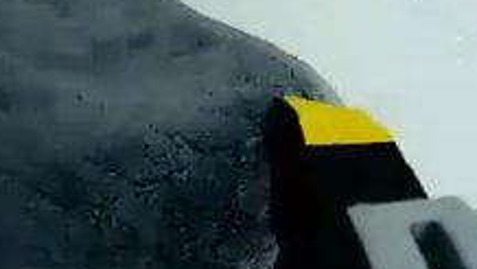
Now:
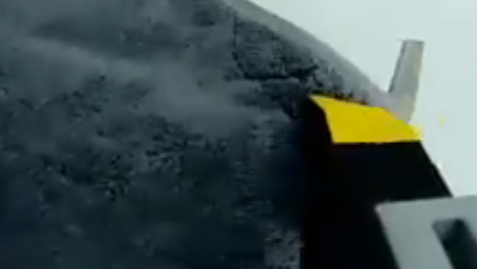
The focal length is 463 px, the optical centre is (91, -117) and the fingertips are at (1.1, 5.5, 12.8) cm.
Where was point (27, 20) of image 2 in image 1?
[27, 38]
